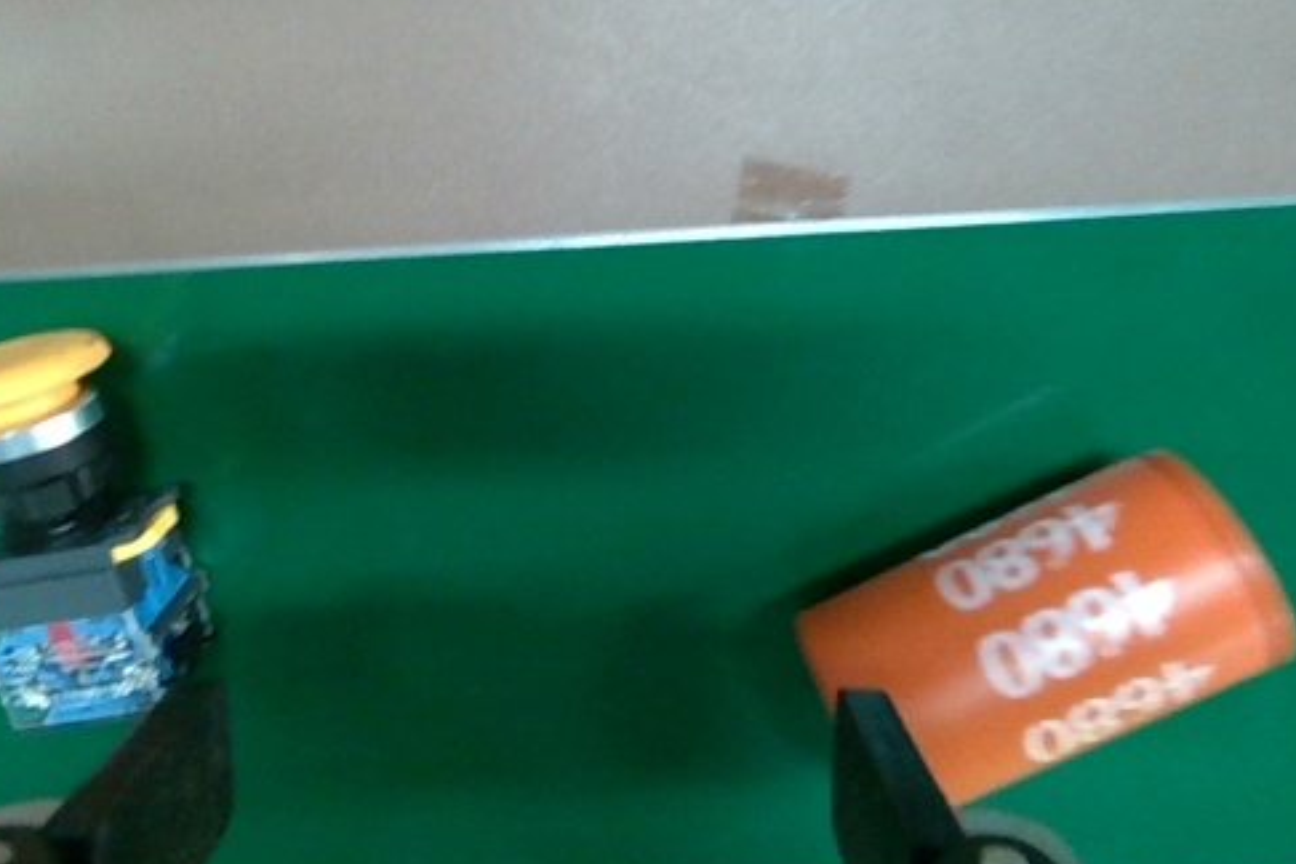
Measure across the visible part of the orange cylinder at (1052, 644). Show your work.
Real span ≈ 4.4 cm
Edge pixels: (998, 521), (1097, 745)
Apparent span = √((1097 − 998)² + (745 − 521)²) = 245 px
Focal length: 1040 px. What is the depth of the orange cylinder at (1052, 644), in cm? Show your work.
Distance from the camera = focal length × real span ÷ apparent span = 1040 × 4.4 ÷ 245 = 18.7 cm
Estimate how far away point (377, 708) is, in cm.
23.1
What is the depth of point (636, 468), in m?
0.220
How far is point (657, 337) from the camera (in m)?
0.215
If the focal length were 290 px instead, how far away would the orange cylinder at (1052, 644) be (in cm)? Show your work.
Distance from the camera = focal length × real span ÷ apparent span = 290 × 4.4 ÷ 245 = 5.2 cm
